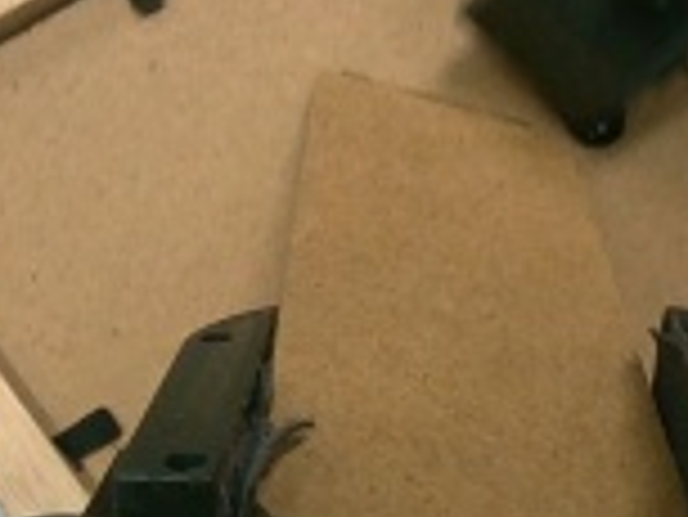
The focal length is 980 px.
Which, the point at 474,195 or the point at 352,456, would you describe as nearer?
the point at 352,456

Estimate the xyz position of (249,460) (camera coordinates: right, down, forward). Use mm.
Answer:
(-8, 16, 78)

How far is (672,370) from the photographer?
0.297ft

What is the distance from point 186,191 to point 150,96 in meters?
0.012

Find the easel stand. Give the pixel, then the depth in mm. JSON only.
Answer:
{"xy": [465, 429], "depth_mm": 88}

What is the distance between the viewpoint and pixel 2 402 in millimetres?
102

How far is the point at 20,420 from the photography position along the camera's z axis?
0.102 m

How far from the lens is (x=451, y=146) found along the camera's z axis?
0.114m

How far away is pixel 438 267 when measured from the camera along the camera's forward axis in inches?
3.92

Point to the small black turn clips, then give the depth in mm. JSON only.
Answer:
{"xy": [87, 429], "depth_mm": 106}

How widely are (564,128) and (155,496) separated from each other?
85 mm

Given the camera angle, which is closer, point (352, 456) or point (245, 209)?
point (352, 456)

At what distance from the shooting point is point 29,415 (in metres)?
0.103

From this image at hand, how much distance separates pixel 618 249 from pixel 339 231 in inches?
1.86

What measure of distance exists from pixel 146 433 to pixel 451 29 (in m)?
0.076

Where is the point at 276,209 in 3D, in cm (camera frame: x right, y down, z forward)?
(-0.8, -0.6, 11.8)

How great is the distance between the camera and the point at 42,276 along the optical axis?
0.110 metres

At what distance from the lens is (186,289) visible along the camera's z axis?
0.113 m
